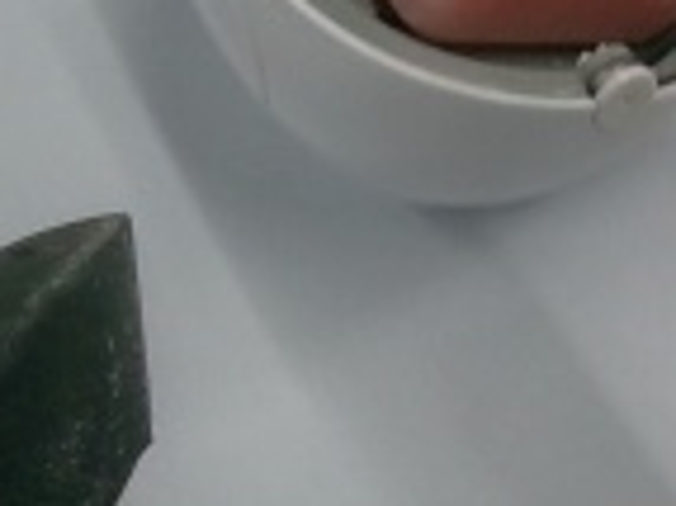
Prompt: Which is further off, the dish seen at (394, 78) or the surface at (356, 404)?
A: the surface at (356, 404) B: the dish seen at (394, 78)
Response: A

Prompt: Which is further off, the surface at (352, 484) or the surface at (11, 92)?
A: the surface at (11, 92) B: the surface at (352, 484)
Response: A

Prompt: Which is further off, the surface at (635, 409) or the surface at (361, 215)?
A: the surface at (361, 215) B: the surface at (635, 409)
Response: A

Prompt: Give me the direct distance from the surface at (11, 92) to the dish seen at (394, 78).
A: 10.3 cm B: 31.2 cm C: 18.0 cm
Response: A

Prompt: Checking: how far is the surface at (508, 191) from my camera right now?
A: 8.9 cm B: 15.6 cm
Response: B

